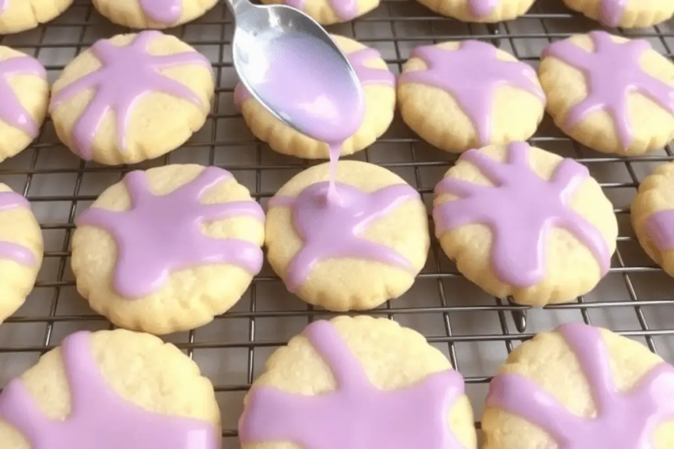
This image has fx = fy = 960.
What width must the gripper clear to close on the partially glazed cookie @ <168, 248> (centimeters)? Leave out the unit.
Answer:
5.6
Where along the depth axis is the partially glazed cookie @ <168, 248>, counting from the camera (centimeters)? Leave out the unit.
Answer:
27.0
